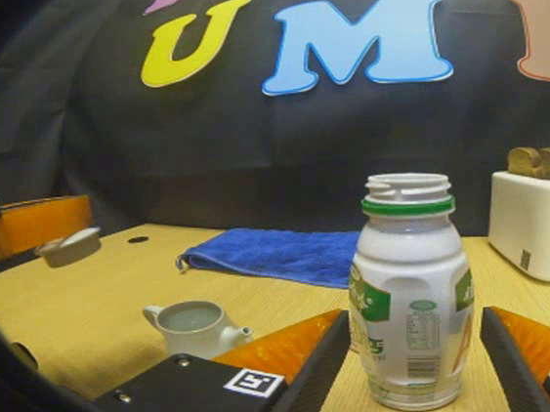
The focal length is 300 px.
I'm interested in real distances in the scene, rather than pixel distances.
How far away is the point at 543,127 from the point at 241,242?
61.7 centimetres

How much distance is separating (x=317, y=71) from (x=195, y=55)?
38.3cm

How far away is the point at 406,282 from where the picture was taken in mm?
120

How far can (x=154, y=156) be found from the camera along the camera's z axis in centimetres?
79.4

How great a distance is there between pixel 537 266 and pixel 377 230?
301 mm

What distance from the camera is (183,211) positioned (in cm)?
82.1

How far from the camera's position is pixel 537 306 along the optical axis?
21.6 centimetres

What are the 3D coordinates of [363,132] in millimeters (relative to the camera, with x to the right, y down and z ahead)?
(153, -153, 505)

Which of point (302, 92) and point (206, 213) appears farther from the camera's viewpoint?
point (206, 213)

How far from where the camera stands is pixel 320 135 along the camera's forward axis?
54.6cm

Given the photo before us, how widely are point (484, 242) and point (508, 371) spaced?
46.1cm

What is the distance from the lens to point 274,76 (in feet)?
1.83

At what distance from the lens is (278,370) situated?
9.1 cm

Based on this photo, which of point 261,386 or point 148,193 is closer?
point 261,386

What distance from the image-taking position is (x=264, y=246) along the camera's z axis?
53.2 centimetres

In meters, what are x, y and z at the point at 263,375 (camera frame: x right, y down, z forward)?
(-0.010, 0.060, 0.080)

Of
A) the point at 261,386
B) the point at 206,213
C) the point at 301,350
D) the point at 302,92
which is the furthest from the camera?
the point at 206,213

